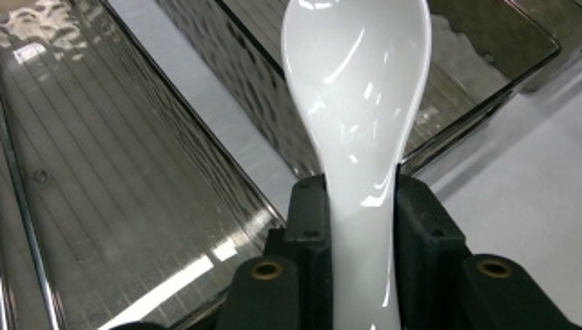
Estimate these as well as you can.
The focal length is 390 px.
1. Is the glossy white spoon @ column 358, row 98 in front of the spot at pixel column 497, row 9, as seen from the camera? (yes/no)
Yes
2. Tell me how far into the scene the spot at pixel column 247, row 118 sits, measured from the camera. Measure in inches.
Maybe 10.5 in.
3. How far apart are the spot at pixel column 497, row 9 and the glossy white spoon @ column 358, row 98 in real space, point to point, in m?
Estimated: 0.201 m.
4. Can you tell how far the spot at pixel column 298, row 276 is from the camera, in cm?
That's 6.8 cm.
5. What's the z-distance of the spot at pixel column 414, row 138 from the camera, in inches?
That's 10.4 in.
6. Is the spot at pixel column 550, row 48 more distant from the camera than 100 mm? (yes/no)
Yes
